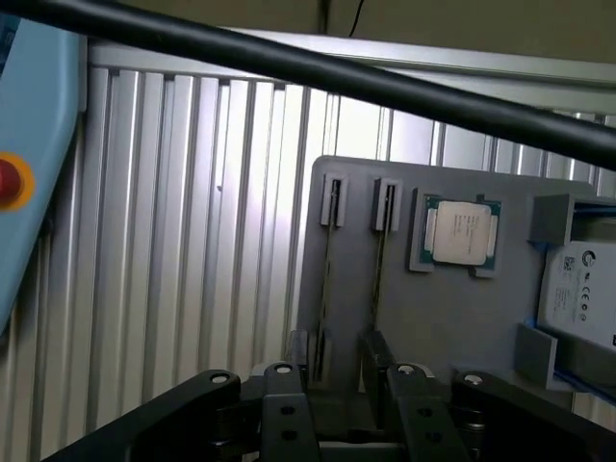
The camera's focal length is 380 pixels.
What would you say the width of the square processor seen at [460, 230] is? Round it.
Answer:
5 centimetres.
